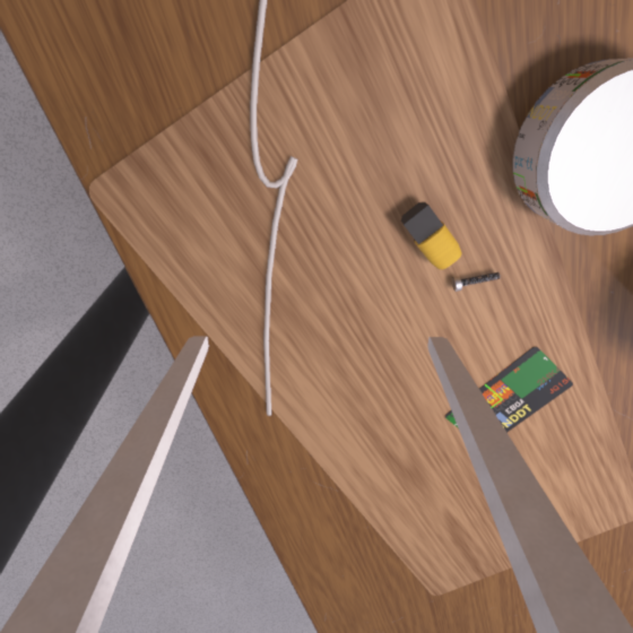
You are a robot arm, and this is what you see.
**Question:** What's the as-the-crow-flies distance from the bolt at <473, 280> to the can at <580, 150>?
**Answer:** They're about 3.6 in apart.

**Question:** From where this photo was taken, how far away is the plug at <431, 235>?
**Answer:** It's roughly 9.9 in from the lens.

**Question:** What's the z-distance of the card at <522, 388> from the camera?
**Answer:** I'd say 13.0 in.

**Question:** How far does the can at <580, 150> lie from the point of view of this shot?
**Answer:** Maybe 8.5 in.

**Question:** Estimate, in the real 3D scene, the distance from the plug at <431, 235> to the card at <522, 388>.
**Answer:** About 6.2 in.

